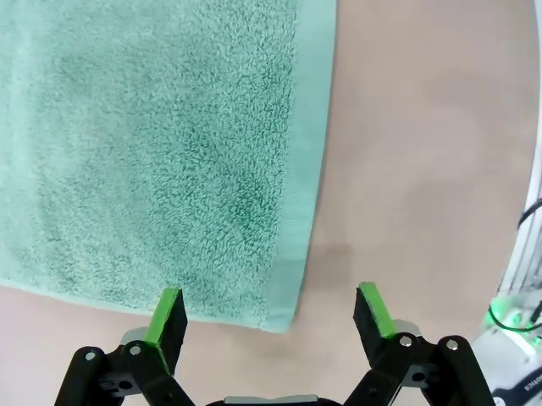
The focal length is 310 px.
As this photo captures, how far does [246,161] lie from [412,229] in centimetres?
9.7

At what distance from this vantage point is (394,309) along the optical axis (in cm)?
17.4

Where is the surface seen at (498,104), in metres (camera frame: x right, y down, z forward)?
(0.131, -0.060, 0.135)

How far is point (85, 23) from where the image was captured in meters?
0.12

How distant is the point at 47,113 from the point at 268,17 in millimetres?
125

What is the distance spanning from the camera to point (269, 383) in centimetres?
19.2

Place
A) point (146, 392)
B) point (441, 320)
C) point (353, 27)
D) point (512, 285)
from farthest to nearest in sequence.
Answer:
point (512, 285), point (441, 320), point (353, 27), point (146, 392)

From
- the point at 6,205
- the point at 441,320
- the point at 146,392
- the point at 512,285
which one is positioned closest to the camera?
the point at 146,392

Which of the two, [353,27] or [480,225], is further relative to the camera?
[480,225]

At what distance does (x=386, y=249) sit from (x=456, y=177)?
58 mm

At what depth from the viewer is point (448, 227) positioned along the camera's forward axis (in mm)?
158

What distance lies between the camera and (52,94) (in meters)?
0.13

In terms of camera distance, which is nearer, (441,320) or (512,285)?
(441,320)

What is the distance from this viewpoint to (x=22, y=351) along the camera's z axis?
18.5 cm

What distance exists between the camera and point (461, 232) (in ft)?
0.52

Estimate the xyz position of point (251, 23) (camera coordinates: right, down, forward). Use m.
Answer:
(-0.009, -0.084, 0.122)

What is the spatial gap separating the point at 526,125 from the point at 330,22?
137mm

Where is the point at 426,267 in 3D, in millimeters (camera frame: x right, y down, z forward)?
(93, 35, 166)

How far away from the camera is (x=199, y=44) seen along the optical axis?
4.90 inches

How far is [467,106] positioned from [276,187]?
0.11m

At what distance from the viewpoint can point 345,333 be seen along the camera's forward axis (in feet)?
0.59

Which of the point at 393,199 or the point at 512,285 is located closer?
the point at 393,199

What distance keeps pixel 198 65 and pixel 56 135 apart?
3.40 inches
